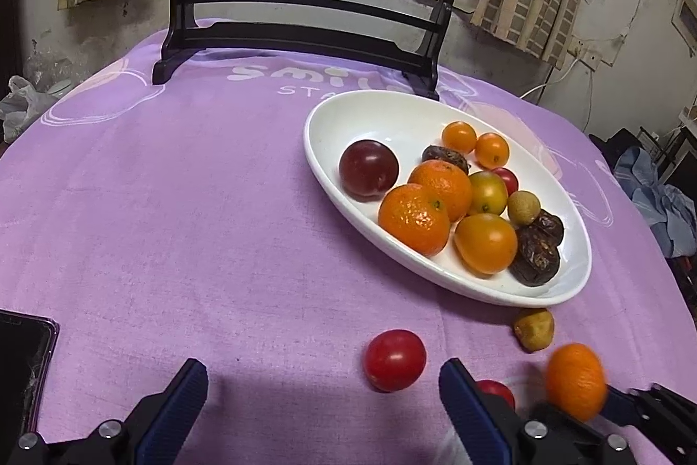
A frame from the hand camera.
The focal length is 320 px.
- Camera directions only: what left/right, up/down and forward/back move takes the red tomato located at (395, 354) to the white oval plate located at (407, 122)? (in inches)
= 2.1 right, then 7.4 up, then 6.0 forward
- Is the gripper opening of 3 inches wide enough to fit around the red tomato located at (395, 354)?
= Yes.
